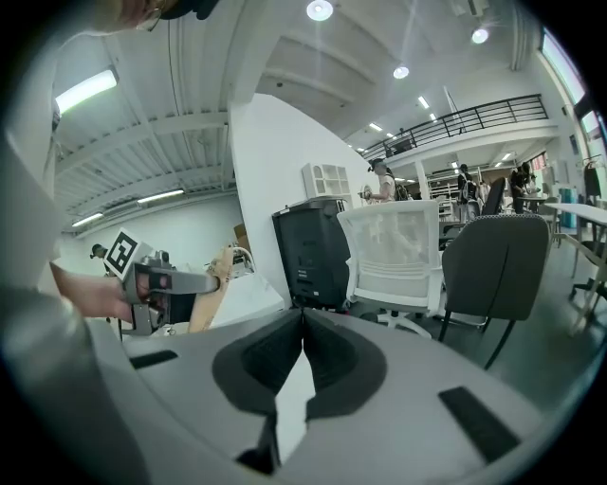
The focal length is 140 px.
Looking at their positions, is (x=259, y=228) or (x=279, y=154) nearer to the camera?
(x=259, y=228)

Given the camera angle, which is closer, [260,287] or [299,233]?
[260,287]

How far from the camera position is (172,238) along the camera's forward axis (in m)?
3.321

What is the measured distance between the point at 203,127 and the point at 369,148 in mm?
6053

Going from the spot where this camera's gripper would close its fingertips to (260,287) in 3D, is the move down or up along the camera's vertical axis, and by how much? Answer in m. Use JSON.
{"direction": "down", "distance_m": 0.280}

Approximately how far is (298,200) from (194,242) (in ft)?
11.276

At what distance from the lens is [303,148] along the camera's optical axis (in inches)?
96.38

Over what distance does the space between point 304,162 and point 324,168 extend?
0.388 metres

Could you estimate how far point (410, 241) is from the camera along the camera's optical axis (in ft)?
1.731

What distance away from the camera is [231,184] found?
12.100 ft

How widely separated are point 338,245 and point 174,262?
4.671 meters

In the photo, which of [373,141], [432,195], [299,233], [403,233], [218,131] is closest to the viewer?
[403,233]

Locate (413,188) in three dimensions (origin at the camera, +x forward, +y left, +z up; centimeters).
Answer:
(471.2, -436.6, 212.7)

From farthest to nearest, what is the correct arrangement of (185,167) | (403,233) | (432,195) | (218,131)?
1. (432,195)
2. (185,167)
3. (218,131)
4. (403,233)

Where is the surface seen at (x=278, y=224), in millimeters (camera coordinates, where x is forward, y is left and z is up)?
(1333, 237, 154)

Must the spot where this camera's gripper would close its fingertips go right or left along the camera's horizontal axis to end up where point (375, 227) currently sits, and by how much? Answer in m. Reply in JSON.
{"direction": "right", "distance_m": 0.323}

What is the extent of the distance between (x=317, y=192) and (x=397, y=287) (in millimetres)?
2098

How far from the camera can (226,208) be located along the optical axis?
4085mm

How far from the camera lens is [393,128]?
413.5 centimetres

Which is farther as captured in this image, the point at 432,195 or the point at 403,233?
the point at 432,195

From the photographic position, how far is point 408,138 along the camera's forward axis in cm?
369.6

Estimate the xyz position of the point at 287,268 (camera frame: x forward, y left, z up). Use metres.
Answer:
(1.392, 0.154, -0.270)

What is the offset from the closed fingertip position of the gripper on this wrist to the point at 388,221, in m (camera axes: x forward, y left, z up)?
(0.428, -0.354, 0.135)

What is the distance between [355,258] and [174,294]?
30.73 inches

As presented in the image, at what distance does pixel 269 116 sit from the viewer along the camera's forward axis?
205.3 cm

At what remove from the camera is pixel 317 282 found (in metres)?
1.169

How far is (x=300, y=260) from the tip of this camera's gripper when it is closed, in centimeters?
114.3
